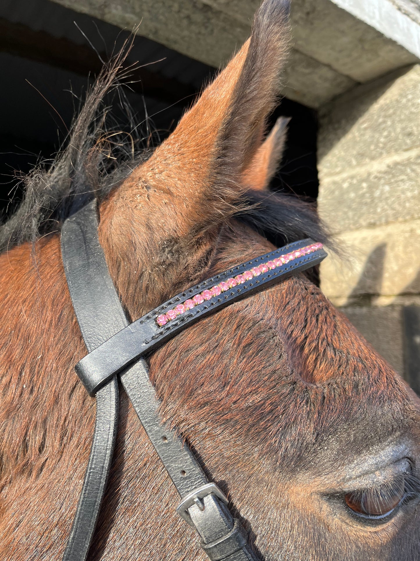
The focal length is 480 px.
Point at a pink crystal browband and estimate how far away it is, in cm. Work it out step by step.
Location: (194, 309)
Opposite edges: (78, 373), (315, 242)
Size in pixels = sqrt((315 - 78)^2 + (373 - 242)^2) = 271 px
Real size: about 16.8 cm
Distance = focal length * real size / size in pixels = 480 * 16.8 / 271 = 29.8 cm
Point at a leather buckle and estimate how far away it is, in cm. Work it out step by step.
Location: (198, 501)
Opposite edges: (177, 513), (218, 487)
Size in pixels = sqrt((218 - 177)^2 + (513 - 487)^2) = 49 px
Real size: about 2.8 cm
Distance = focal length * real size / size in pixels = 480 * 2.8 / 49 = 27.4 cm
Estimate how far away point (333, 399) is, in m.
0.29
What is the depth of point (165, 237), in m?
0.29
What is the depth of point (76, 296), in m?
0.30
